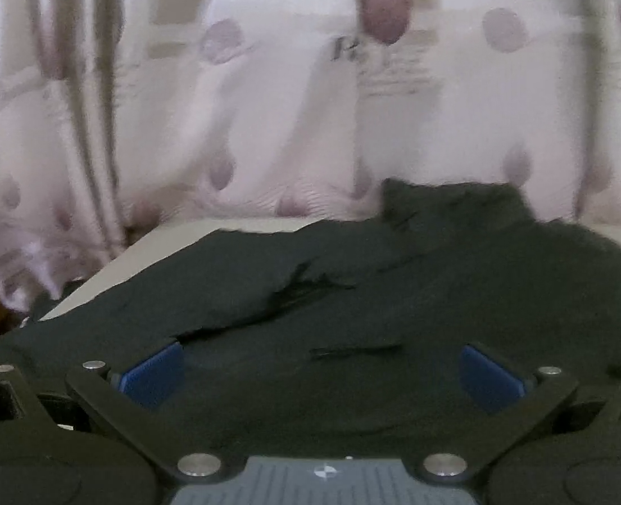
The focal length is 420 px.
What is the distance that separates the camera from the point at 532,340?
33.5cm

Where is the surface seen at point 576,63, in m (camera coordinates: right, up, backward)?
(0.447, 0.320, -0.555)

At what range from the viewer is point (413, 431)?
0.834 ft

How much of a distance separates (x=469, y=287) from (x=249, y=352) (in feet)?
0.809

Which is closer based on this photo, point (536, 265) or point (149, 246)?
point (536, 265)

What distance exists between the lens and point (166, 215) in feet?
2.456

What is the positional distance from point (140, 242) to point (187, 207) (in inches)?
5.03

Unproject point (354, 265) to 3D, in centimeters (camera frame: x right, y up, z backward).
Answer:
(5.0, -1.5, -47.4)

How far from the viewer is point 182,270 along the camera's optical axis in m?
0.443

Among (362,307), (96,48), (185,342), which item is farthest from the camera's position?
(96,48)

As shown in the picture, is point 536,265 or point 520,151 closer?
point 536,265

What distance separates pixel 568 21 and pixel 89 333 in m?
0.815

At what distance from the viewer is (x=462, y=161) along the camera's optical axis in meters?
0.653

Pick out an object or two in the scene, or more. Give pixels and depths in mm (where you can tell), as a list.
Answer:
- pale table (115, 273)
- pink patterned curtain (272, 64): 636 mm
- large black garment (385, 294): 433 mm

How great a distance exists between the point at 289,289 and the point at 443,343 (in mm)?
164

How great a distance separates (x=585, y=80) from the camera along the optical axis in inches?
22.19

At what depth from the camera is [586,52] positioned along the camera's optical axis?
0.542 meters

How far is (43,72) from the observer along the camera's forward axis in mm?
590
